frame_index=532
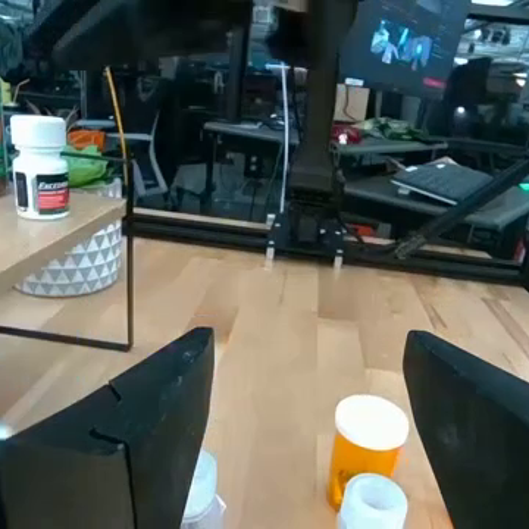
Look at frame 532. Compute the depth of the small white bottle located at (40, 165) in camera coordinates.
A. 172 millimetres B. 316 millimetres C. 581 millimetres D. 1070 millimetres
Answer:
B
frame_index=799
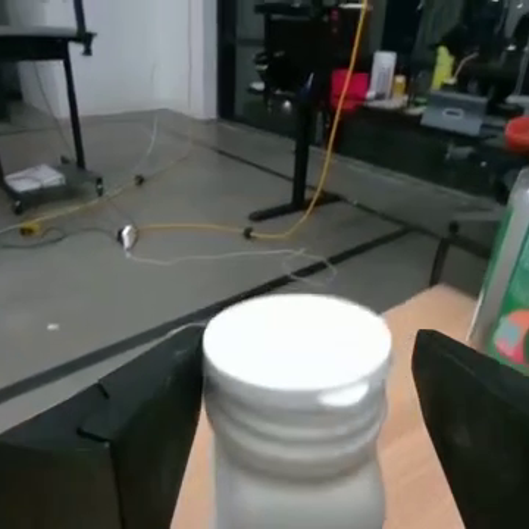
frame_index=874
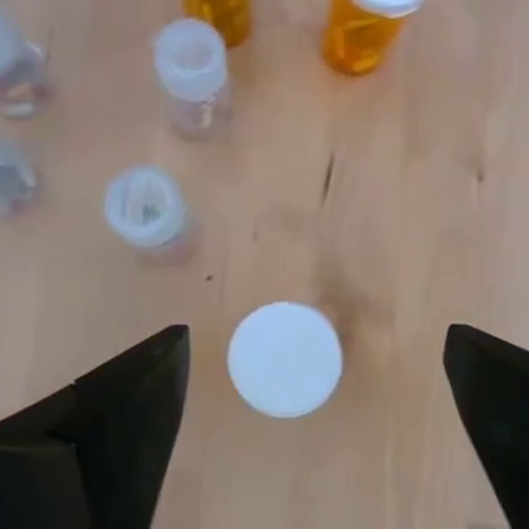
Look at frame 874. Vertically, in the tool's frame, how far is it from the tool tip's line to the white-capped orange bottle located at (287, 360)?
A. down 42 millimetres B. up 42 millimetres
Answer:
A
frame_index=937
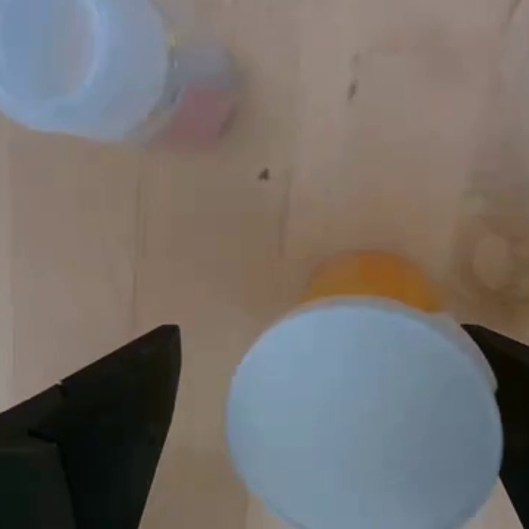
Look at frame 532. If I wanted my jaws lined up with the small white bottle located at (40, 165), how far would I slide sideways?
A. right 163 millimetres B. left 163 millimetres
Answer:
B
